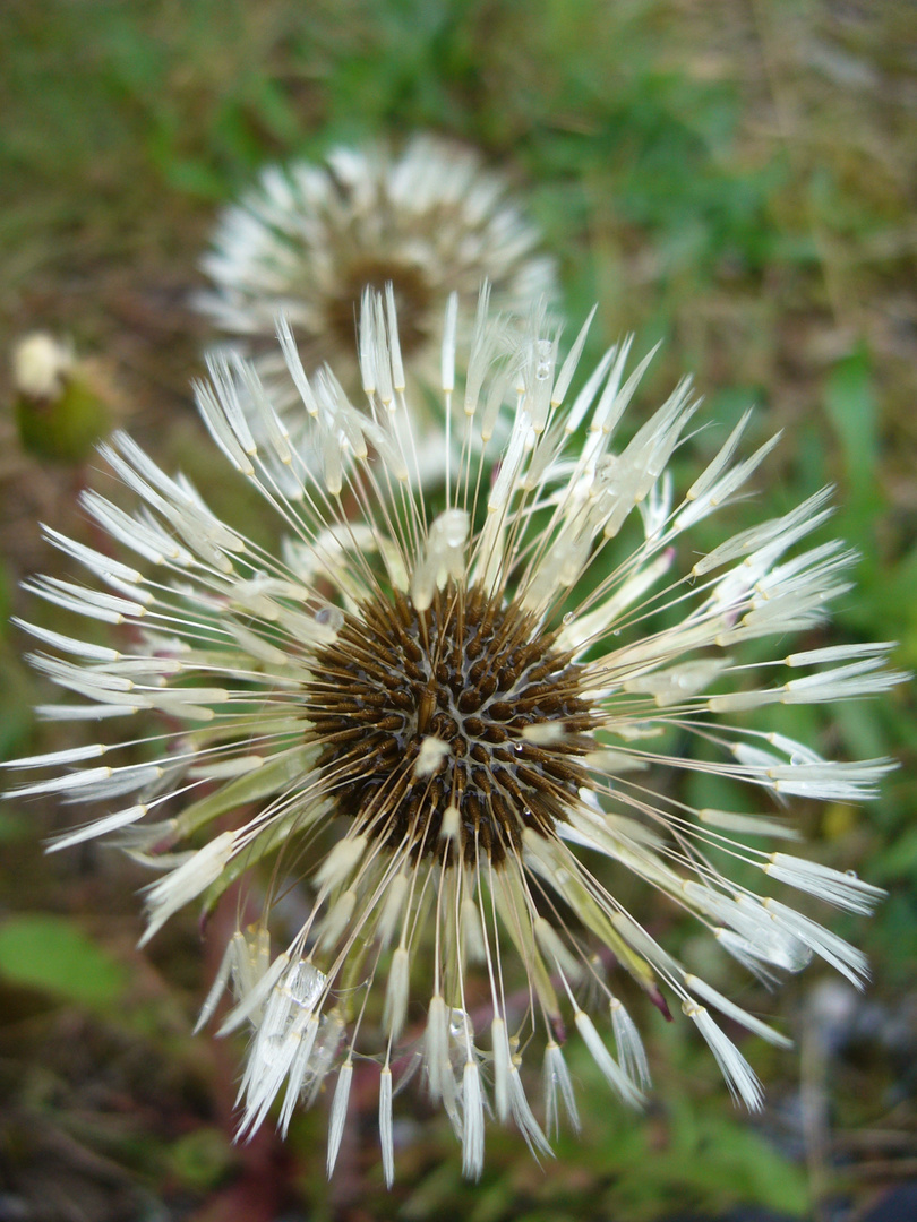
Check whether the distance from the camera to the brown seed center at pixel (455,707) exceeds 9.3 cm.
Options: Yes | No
No

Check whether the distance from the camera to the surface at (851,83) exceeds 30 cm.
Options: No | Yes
No

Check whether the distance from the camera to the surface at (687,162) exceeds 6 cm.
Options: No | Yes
Yes

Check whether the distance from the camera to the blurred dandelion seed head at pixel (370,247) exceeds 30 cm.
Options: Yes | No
No

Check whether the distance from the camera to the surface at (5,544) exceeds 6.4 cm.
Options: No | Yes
Yes

